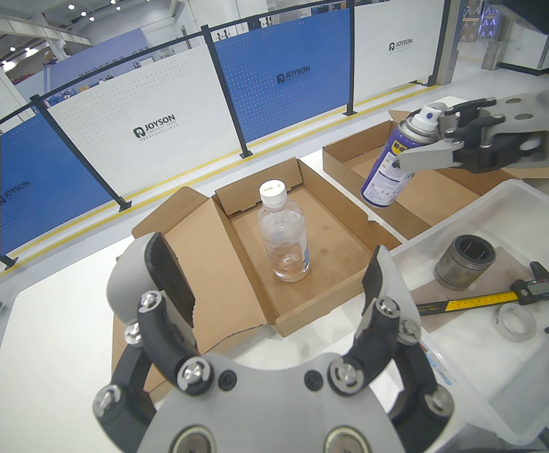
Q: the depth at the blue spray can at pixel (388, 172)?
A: 0.22m.
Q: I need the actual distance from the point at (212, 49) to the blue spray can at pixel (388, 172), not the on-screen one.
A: 2.27m.
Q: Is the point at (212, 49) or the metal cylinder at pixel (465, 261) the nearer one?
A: The metal cylinder at pixel (465, 261).
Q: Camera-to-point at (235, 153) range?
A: 2.42m.
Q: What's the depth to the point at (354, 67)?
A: 2.28m.
